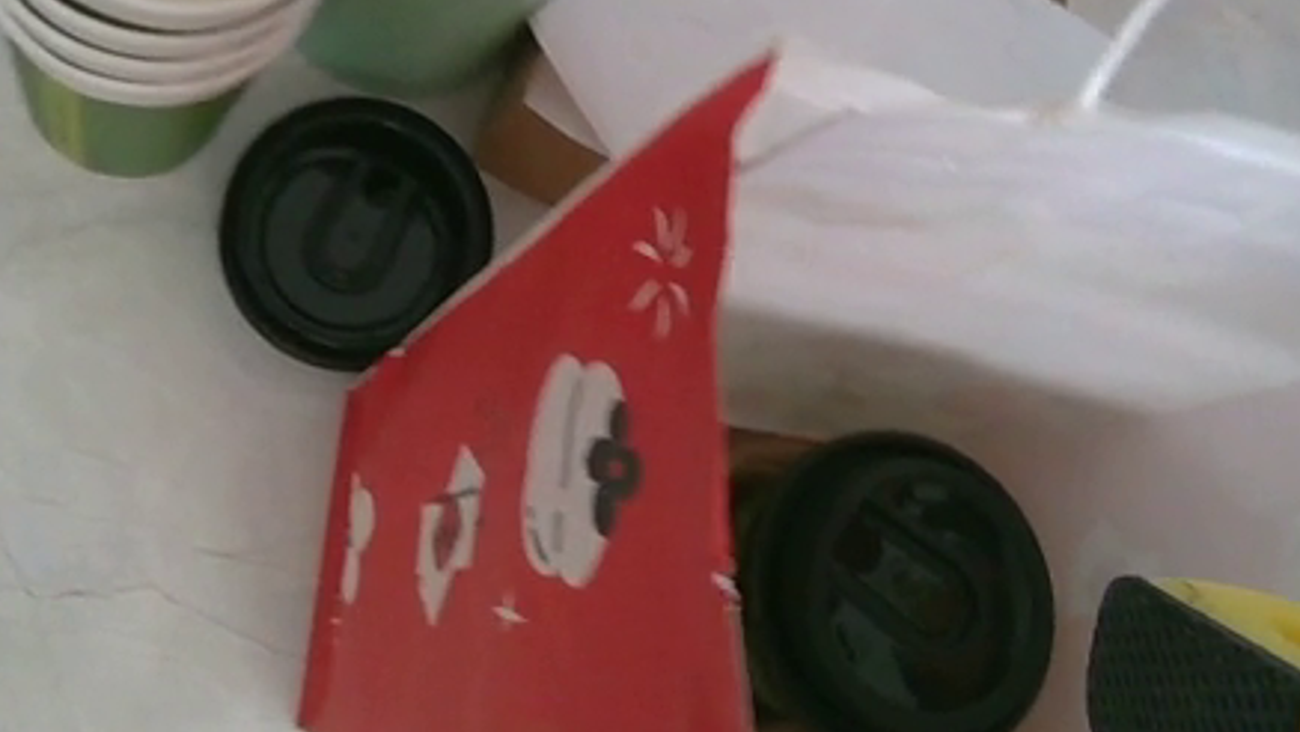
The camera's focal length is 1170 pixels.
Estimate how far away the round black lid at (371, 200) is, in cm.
38.6
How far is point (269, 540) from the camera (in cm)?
37.5
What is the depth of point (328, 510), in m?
0.378
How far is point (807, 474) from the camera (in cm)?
32.6
